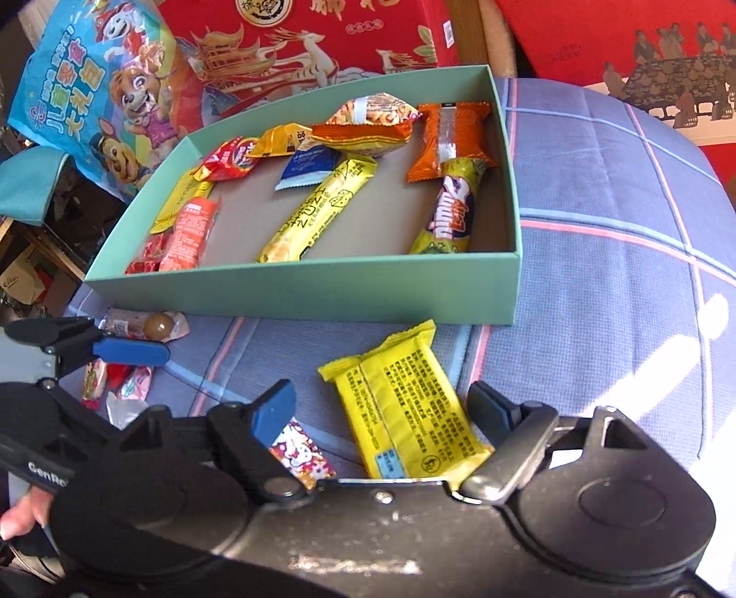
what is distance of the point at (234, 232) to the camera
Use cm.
Maybe 28.9 cm.

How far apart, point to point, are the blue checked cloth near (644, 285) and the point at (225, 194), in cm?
Best guess: 38.8 cm.

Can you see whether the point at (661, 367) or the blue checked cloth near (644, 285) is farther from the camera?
The blue checked cloth near (644, 285) is deeper.

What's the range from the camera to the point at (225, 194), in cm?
Maybe 33.3 cm.

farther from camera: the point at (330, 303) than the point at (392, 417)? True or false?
true

